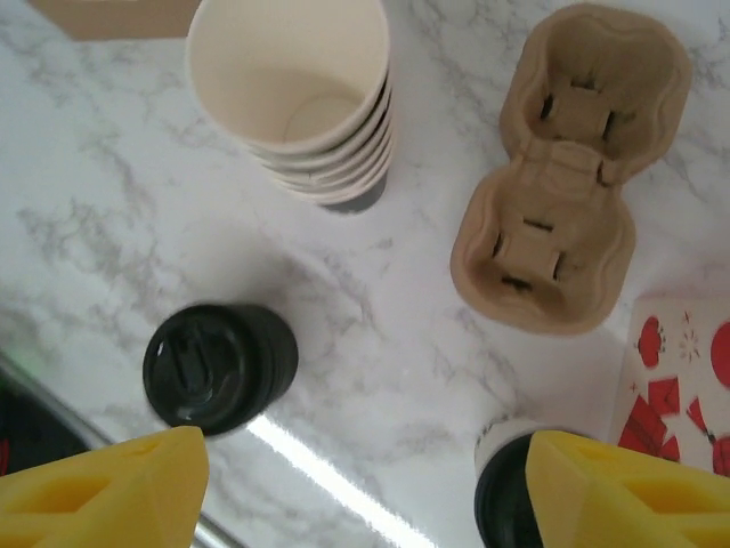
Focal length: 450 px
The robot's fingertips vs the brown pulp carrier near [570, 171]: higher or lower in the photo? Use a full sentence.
The robot's fingertips are lower in the photo.
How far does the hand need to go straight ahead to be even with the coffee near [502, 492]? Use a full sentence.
Depth-wise, along the approach, the coffee near [502, 492] lies in front of the fingers by 100 mm.
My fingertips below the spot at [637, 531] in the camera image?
No.
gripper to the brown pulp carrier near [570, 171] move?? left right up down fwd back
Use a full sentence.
The move that takes the tool tip to the brown pulp carrier near [570, 171], in its own frame, is 130 mm to the right, 14 mm up and 222 mm forward.
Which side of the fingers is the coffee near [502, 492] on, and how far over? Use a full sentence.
Measured left/right from the fingertips, the coffee near [502, 492] sits 72 mm to the right.
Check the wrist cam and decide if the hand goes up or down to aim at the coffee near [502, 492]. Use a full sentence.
Judging by the wrist camera, the tool tip reaches alignment with the coffee near [502, 492] by moving down.
